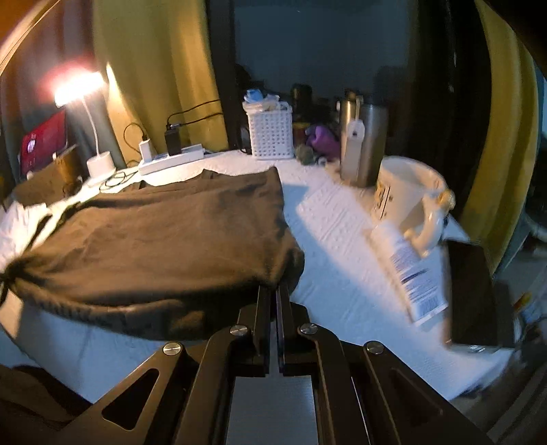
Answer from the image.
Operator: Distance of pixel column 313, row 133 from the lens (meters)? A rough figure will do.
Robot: 0.45 meters
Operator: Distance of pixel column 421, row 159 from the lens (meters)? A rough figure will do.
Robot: 0.70 meters
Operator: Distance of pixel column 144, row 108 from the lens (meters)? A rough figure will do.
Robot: 0.42 meters
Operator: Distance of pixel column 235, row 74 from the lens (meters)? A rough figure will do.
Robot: 0.39 meters
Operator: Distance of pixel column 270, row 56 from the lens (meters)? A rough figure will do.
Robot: 0.44 meters
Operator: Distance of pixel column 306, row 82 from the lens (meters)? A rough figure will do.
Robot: 0.51 meters
